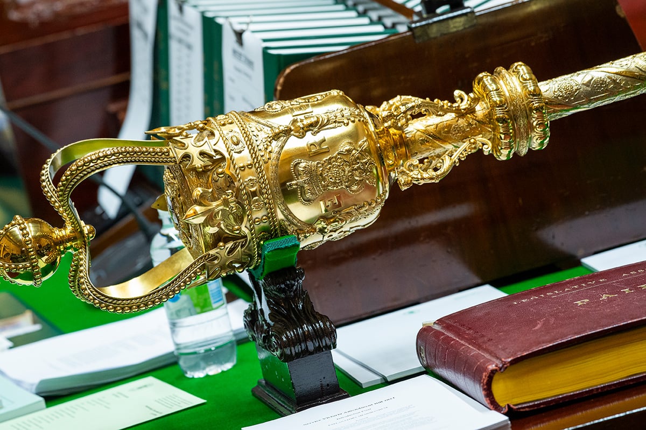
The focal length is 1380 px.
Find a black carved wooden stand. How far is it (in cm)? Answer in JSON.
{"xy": [290, 340], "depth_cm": 119.8}
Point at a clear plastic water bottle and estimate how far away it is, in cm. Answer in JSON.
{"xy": [196, 315], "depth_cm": 140.7}
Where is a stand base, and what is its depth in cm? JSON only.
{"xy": [288, 402], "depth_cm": 123.3}
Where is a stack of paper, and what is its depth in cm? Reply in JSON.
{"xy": [397, 338], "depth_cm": 135.6}
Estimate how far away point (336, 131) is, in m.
1.185
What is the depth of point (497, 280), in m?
1.492
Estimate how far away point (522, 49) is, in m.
1.449
